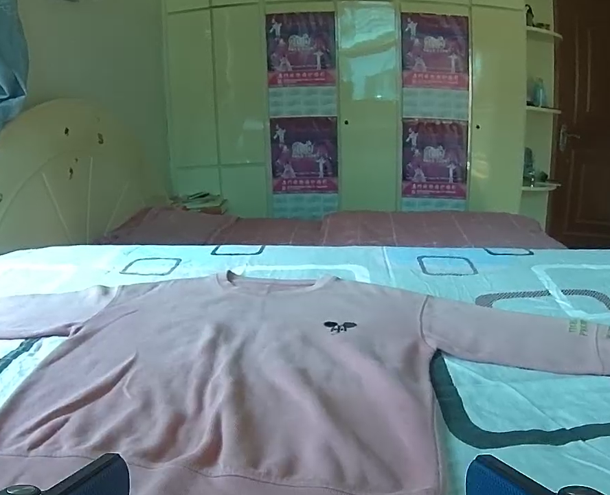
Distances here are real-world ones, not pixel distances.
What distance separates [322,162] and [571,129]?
5.667 ft

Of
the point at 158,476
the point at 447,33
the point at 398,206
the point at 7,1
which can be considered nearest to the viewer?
the point at 158,476

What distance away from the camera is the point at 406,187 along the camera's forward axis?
2915 millimetres

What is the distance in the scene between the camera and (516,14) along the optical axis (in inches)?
100.39

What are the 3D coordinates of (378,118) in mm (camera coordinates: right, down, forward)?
(410, -735, 2818)

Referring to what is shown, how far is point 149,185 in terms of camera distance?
2584 mm

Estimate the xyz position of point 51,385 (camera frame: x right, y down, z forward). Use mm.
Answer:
(-255, 130, 455)

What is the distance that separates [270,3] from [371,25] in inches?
22.36

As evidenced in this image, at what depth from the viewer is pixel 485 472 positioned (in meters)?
0.11

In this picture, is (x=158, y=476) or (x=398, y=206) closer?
(x=158, y=476)

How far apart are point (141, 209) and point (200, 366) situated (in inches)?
84.42

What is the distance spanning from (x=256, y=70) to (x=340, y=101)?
1.643ft

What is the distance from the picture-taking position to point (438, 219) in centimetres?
223.5

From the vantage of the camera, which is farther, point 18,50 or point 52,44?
point 52,44

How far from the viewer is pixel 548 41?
9.384ft

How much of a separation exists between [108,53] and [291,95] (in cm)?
105.9

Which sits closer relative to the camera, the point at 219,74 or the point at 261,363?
the point at 261,363

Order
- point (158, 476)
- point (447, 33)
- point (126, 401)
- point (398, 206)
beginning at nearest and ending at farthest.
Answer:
point (158, 476) → point (126, 401) → point (447, 33) → point (398, 206)

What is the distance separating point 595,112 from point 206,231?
2.68 meters

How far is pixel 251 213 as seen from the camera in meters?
3.03

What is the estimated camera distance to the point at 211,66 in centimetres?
279.2

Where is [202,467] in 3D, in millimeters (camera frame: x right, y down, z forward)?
(-72, 151, 328)

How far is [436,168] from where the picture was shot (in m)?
2.87
